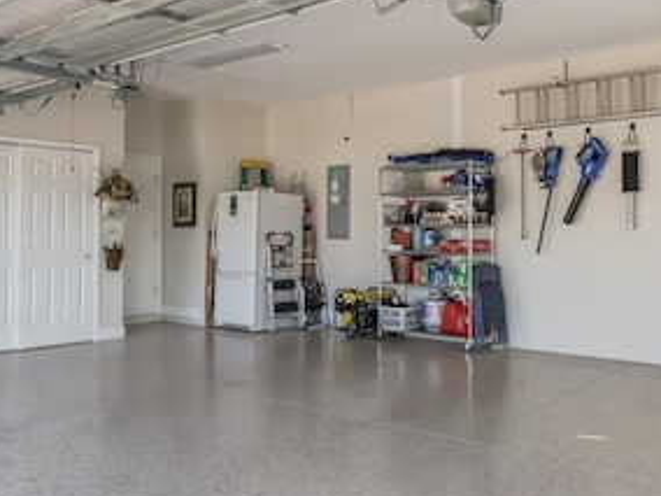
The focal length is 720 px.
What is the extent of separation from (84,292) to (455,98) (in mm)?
4532

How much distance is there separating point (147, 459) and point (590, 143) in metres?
4.81

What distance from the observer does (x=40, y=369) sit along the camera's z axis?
6.54 m

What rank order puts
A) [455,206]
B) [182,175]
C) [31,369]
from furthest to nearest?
[182,175], [455,206], [31,369]

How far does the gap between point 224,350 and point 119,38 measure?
3.44 metres

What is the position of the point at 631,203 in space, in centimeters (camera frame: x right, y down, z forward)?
(280, -41, 642)

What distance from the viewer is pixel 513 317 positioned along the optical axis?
290 inches

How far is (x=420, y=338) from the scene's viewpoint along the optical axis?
800cm

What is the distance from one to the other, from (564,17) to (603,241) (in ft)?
7.40

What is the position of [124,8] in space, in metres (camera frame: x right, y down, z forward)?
(-1.18, -1.40, 4.26)

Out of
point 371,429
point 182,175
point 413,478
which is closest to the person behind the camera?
point 413,478

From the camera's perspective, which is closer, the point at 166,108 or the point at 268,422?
the point at 268,422

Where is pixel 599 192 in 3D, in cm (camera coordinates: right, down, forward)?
(258, -54, 665)

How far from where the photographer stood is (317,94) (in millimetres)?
8875

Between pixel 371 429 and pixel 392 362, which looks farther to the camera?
pixel 392 362

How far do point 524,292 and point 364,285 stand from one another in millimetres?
2245

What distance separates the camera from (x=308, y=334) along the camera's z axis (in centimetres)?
850

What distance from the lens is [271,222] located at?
8.78m

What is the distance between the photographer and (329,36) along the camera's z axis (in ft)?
19.8

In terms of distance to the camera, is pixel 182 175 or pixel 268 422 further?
pixel 182 175

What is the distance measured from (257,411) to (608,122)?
164 inches

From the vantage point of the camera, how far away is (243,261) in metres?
8.79

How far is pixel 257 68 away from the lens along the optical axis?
740cm
